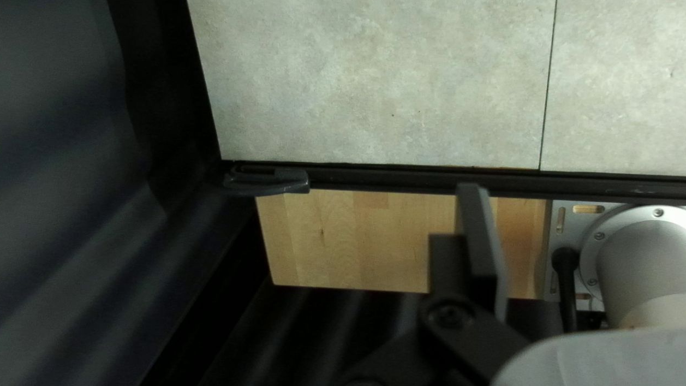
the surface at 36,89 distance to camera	554 mm
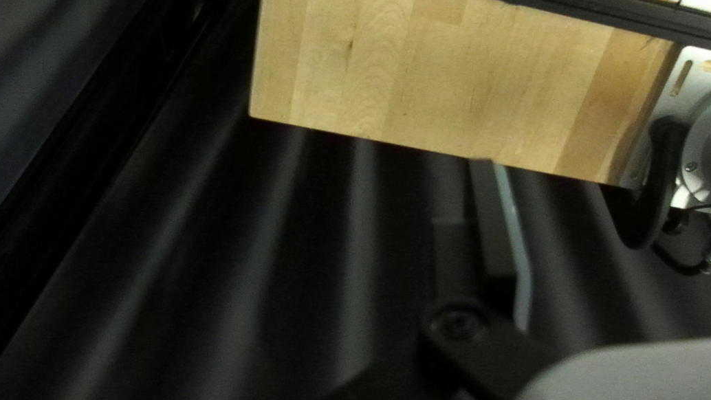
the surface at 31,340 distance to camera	645 mm
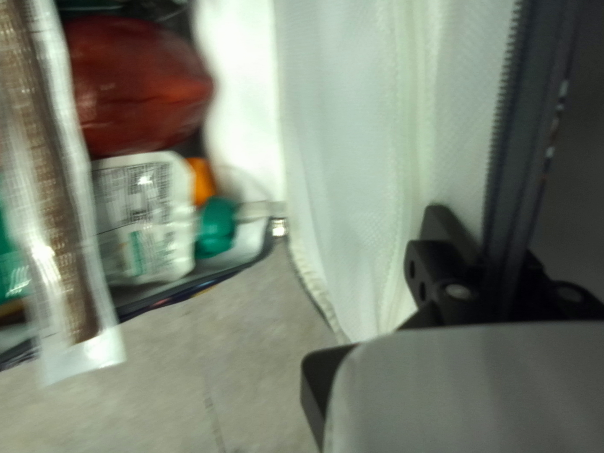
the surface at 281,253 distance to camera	386 mm
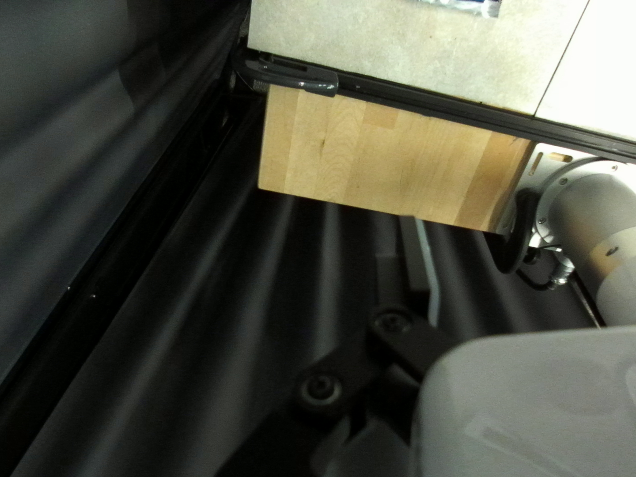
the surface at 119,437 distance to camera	534 mm
